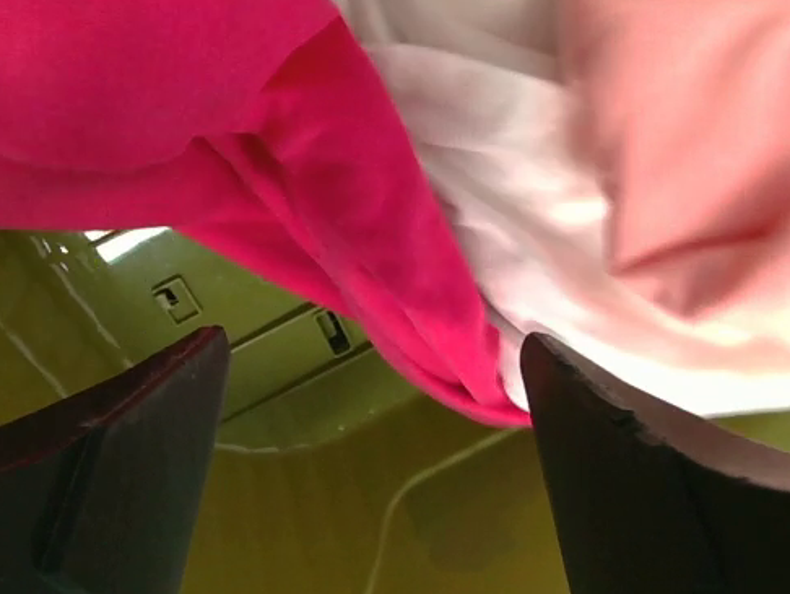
How far must I push the gripper forward so the fingertips line up with the pink cloth at pixel x=104, y=48? Answer in a sentence. I'd say 1.0 cm.
left shift needed to align gripper with the pink cloth at pixel x=104, y=48? yes
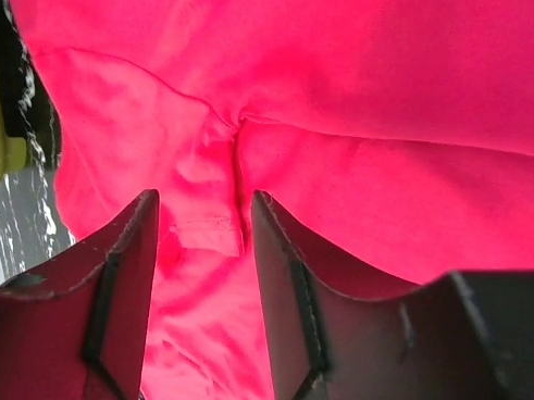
How far must I push the gripper forward so the fingertips line up with the pink cloth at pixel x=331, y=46? Answer in a sentence. I'd say 4.9 cm.
left shift needed to align gripper with the pink cloth? no
